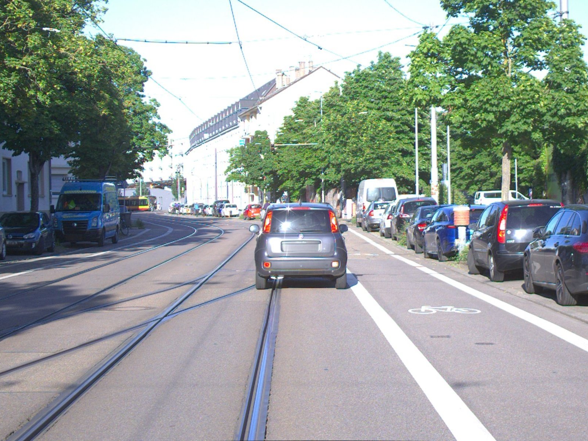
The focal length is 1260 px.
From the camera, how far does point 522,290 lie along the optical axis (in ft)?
69.7

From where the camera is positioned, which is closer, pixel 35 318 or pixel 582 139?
pixel 35 318

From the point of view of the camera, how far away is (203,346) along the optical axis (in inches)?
534

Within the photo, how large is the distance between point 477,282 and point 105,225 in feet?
88.4

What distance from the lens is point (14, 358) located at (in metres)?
12.7

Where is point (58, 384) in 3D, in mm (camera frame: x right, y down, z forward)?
(-2005, 1386, 10760)

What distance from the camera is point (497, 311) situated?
684 inches

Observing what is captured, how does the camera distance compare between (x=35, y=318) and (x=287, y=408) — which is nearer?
(x=287, y=408)

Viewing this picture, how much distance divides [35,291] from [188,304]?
4231 millimetres

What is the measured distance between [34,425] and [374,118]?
65980 millimetres

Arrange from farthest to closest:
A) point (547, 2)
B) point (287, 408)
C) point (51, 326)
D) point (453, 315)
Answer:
point (547, 2)
point (453, 315)
point (51, 326)
point (287, 408)

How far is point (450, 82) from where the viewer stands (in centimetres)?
2894

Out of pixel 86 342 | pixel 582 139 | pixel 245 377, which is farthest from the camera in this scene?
pixel 582 139

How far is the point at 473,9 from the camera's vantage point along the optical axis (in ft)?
97.2

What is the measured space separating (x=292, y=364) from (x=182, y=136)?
67.9 meters

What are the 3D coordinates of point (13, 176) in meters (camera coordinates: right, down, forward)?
(-11.94, -1.84, 53.81)

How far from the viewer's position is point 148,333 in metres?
14.9

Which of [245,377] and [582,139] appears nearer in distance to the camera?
[245,377]

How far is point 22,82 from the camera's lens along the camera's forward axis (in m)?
31.5

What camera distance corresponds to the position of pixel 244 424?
865cm

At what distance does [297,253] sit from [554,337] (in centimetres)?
755

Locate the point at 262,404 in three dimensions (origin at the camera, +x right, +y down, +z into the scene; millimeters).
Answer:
(-245, 1408, 9685)

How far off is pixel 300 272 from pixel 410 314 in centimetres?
426
